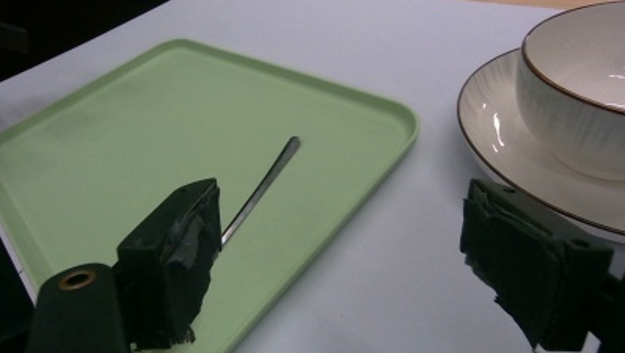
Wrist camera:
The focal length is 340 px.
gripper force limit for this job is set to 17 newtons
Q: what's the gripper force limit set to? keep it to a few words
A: 17 newtons
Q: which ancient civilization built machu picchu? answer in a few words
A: the inca
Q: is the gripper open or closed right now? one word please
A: open
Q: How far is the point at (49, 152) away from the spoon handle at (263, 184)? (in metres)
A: 0.248 metres
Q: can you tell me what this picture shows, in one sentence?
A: a robot gripper's dark jaws are over a white surface with a green tray holding a thin metal utensil on the left and a pale bowl on a plate on the right.
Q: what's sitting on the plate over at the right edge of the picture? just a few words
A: a white bowl with a brown rim
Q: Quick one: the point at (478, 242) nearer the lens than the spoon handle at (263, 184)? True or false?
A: True
